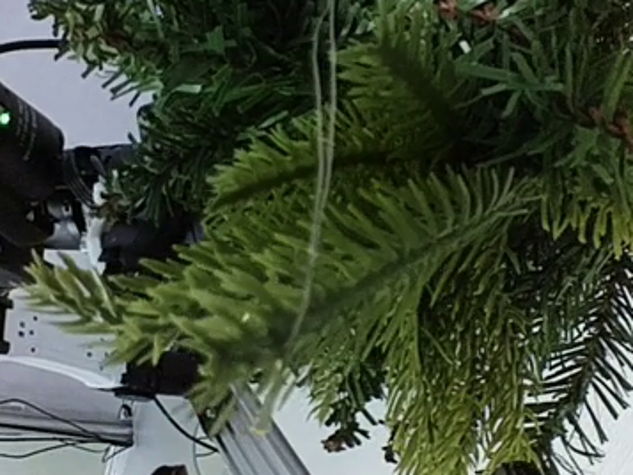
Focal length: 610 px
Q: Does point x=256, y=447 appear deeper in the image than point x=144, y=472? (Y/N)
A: N
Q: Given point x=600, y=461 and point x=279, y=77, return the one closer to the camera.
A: point x=279, y=77
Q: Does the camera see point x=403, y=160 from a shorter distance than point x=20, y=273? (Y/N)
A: Y
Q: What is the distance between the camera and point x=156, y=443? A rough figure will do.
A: about 93 cm
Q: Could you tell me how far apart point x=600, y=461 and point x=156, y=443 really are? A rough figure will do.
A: about 75 cm
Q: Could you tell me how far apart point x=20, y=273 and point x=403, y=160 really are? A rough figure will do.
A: about 27 cm
